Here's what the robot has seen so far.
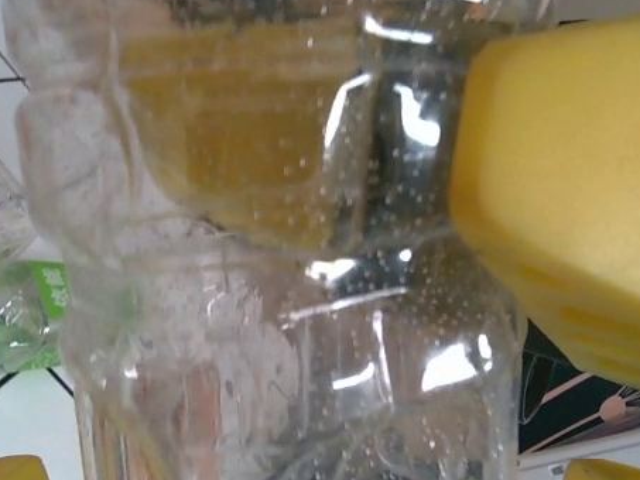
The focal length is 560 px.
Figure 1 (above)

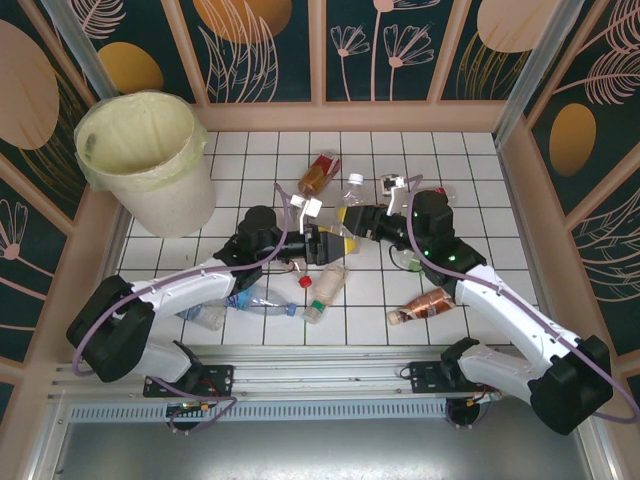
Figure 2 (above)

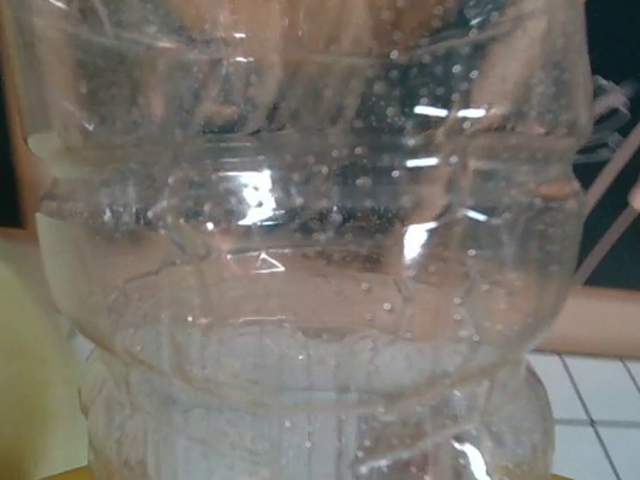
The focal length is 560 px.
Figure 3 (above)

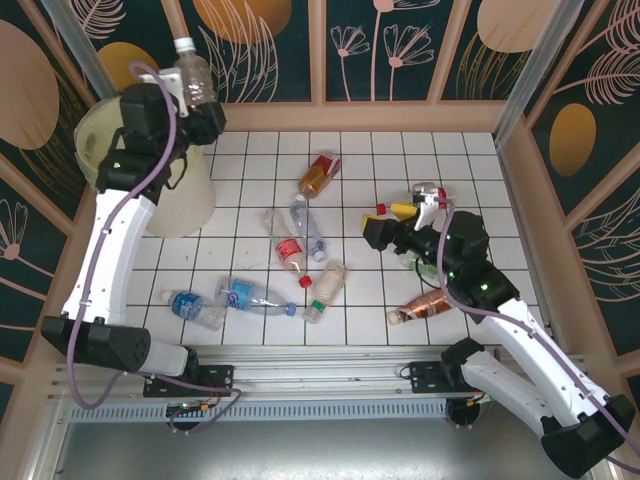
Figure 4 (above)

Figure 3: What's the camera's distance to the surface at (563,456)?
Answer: 61.9 centimetres
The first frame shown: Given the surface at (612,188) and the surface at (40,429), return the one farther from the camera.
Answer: the surface at (40,429)
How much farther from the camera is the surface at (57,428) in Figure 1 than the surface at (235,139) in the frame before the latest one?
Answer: 18.2 centimetres
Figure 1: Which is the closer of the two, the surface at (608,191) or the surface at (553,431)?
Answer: the surface at (608,191)
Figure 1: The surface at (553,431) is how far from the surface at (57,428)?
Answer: 34.2 centimetres
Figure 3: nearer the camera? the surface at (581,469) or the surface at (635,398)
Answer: the surface at (581,469)
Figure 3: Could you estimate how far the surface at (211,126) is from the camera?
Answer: 14.3 centimetres
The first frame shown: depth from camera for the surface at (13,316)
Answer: 28.9 centimetres
